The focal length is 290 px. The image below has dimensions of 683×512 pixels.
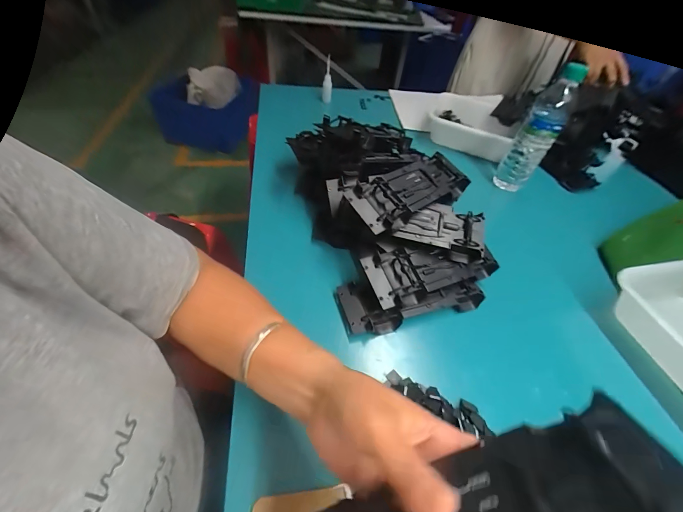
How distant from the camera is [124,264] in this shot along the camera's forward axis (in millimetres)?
213

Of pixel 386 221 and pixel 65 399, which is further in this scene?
pixel 386 221

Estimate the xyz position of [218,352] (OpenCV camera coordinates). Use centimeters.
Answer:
(-11.7, 9.2, 27.4)

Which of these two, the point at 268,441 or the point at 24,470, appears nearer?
the point at 24,470

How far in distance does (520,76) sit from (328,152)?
34.69 inches

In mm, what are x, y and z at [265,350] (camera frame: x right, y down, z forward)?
(-63, 79, 241)

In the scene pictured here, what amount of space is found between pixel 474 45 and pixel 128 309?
120.7cm

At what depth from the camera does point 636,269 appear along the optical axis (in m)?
0.406

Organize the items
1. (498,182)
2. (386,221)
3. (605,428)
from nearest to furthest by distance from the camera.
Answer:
(605,428) → (386,221) → (498,182)

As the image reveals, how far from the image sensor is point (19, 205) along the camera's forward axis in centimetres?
15.8

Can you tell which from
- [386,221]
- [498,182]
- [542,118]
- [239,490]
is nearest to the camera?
[239,490]

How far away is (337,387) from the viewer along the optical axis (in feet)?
0.663

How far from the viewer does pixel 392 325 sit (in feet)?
1.218

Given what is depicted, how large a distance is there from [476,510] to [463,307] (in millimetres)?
291

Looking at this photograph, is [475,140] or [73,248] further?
[475,140]

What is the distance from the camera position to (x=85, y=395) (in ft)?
0.576

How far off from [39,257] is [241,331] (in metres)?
0.150

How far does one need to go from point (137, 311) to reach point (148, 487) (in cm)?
12.7

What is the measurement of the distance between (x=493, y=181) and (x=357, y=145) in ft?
1.210

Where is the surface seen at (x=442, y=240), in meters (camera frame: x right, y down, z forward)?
(0.136, -0.021, 0.388)

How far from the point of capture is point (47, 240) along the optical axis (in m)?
0.169

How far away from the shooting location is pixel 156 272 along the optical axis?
23.6 cm

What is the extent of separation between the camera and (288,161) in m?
0.537
